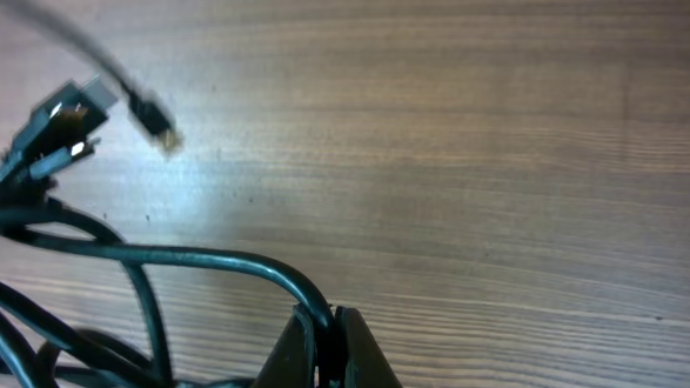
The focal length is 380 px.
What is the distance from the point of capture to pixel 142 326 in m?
0.372

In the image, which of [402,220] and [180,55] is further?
[180,55]

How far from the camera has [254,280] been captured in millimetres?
363

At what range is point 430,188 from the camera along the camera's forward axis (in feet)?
1.156

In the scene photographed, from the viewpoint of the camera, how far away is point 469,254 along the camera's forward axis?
339 mm

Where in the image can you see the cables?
[183,259]

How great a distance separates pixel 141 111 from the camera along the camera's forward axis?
411 mm

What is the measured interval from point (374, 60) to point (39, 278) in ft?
1.390

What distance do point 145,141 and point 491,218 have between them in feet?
1.183

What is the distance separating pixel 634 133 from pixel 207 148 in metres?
0.398

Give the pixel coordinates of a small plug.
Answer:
(156,129)

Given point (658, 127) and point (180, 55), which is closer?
point (658, 127)

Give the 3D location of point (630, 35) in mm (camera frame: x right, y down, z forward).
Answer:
(258, -143, 347)

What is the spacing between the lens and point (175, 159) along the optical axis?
39.5cm

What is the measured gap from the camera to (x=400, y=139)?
0.364 metres

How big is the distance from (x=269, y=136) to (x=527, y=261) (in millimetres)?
265

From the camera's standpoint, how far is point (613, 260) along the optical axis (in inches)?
12.67

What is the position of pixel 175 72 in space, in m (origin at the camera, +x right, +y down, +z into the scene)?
(-0.188, -0.135, 0.412)
